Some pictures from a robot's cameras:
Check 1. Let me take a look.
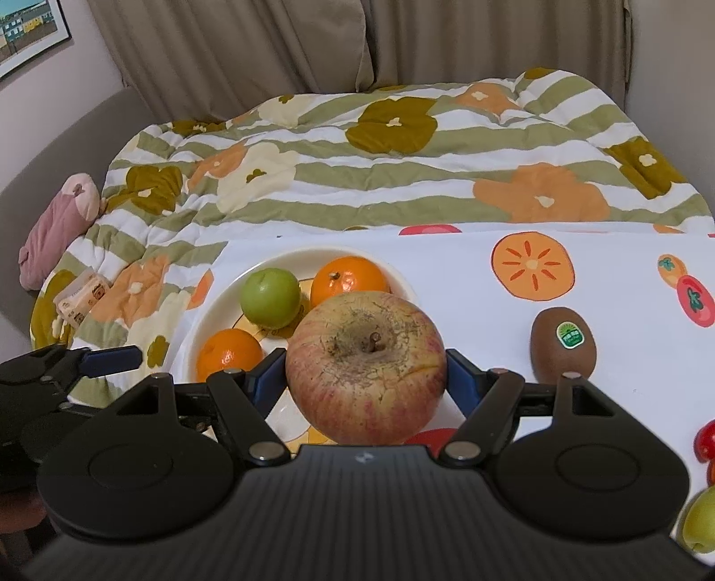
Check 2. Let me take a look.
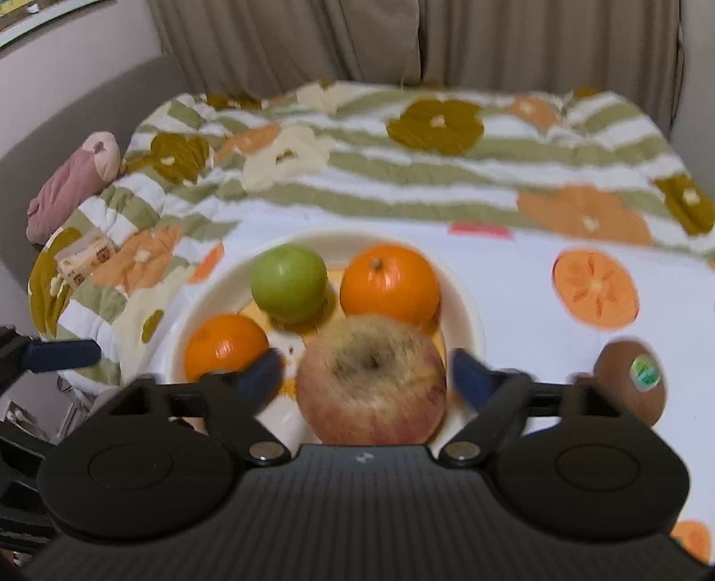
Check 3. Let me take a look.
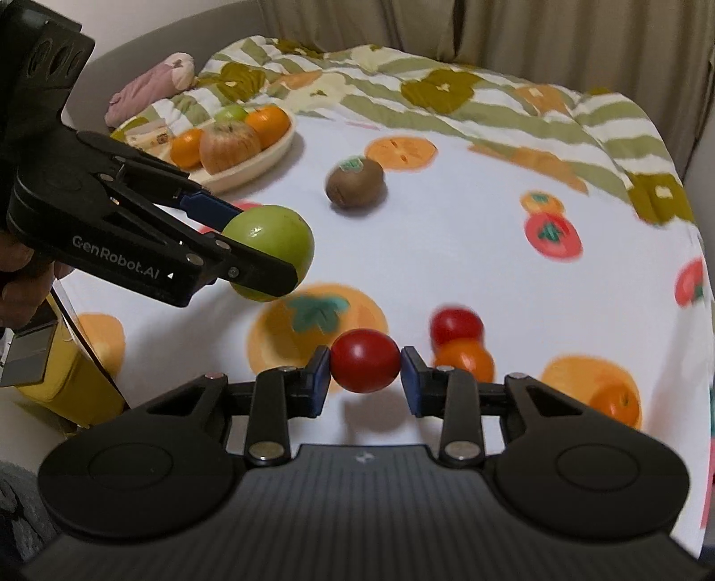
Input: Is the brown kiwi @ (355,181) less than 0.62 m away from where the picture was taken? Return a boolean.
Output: true
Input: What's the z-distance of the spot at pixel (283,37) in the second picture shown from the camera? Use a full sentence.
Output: In camera coordinates, the spot at pixel (283,37) in the second picture shown has a depth of 1.034 m.
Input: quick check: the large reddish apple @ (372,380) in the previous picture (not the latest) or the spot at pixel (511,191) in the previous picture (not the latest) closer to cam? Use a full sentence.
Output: Comparing the large reddish apple @ (372,380) in the previous picture (not the latest) with the spot at pixel (511,191) in the previous picture (not the latest), the nearer to the camera is the large reddish apple @ (372,380) in the previous picture (not the latest).
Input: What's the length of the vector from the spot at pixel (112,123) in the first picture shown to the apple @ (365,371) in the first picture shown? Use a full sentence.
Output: In the real scene, the spot at pixel (112,123) in the first picture shown and the apple @ (365,371) in the first picture shown are separated by 1.532 m, point to point.
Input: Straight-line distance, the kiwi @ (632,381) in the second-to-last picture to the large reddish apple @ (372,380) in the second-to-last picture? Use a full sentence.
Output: The straight-line distance between the kiwi @ (632,381) in the second-to-last picture and the large reddish apple @ (372,380) in the second-to-last picture is 0.153 m.
